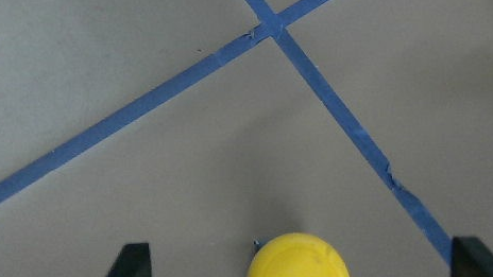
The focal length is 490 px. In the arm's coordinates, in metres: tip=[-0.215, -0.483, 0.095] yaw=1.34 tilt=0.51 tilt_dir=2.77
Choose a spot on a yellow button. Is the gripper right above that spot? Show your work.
Yellow button: at (312, 264)
Where the gripper would land: (278, 264)
Error right in the image ≈ 0.016 m
Error up in the image ≈ 0.000 m
Image right, in the arm's axes = (cos(yaw), sin(yaw)) = (cos(1.34), sin(1.34)) = (0.229, 0.973)
Image up, in the arm's axes = (-sin(yaw), cos(yaw)) = (-0.973, 0.229)
Move = error right × image right + error up × image up = 0.016 × (0.229, 0.973) + 0.000 × (-0.973, 0.229) = (0.004, 0.016) m
Goal = tip + move = (-0.215, -0.483) + (0.004, 0.016) = (-0.211, -0.467) m
Distance to move = √(0.004² + 0.016²) = 0.016 m
Lined up (within 0.02 m)? 0.016 < 0.02, so yes
